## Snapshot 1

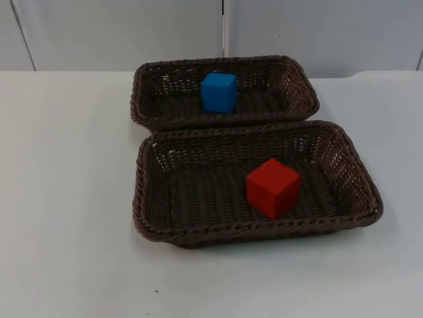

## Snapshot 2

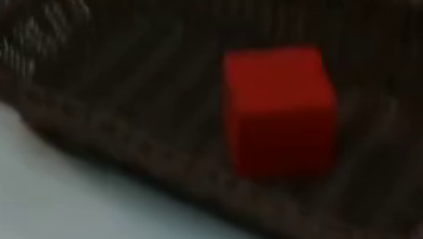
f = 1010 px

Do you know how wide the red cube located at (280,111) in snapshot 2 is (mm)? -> about 58 millimeters
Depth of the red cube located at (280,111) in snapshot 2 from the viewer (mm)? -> about 506 millimeters
